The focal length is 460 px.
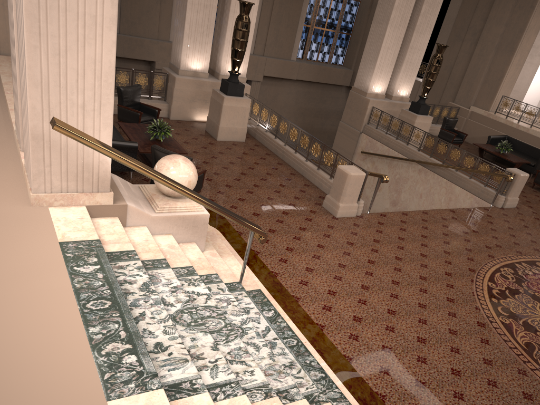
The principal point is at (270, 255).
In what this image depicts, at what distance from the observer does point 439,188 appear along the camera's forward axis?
11737 mm

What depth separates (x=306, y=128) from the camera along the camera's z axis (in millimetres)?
21938

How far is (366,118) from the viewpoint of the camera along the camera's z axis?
13.8 metres

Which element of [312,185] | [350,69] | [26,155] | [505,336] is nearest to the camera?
[26,155]

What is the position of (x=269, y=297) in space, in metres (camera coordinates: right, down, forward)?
(-0.01, 0.50, 5.58)

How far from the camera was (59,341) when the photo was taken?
297 centimetres

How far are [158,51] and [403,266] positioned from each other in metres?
13.3

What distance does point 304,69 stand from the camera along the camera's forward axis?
64.3ft

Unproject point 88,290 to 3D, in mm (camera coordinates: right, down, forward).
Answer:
(-1352, 261, 3467)

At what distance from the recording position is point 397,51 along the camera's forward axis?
13.4 m

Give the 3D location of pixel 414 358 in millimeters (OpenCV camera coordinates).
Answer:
(1607, 1142, 5176)

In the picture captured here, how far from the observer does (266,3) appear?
17636mm

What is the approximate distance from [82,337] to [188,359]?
720 mm

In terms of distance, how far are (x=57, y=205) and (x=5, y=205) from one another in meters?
0.44

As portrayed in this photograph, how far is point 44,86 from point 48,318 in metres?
2.01

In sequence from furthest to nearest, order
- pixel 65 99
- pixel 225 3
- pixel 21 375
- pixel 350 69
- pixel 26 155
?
pixel 350 69 > pixel 225 3 > pixel 26 155 > pixel 65 99 > pixel 21 375

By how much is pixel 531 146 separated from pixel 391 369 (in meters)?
12.2

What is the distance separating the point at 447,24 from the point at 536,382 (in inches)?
609

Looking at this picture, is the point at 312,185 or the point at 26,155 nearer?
the point at 26,155

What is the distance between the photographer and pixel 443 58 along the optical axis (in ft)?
55.8

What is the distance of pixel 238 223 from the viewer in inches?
188

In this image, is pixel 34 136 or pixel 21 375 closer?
pixel 21 375

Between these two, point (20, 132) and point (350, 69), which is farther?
point (350, 69)
